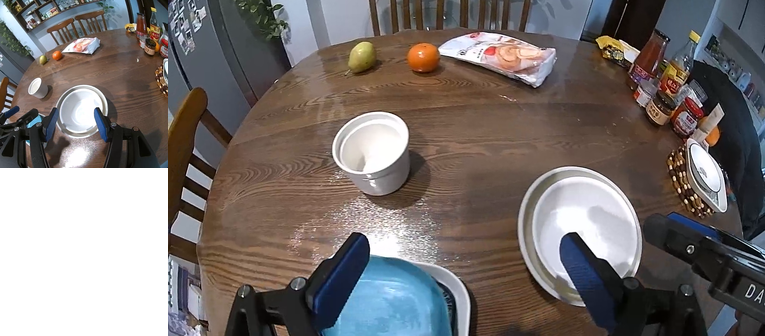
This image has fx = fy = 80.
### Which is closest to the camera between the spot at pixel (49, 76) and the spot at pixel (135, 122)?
spot at pixel (135, 122)

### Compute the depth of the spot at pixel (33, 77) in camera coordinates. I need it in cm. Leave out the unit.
46.3

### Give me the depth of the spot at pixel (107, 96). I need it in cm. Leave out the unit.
24.4

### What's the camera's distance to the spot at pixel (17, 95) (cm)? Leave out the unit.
43.2

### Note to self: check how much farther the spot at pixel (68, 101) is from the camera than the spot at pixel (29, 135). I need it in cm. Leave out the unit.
17.0

